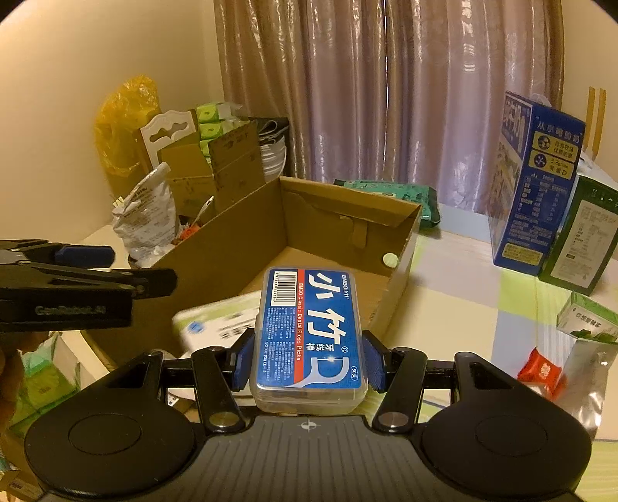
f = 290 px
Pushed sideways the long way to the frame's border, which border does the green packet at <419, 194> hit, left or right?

left

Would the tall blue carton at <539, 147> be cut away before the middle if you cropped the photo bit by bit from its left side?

no

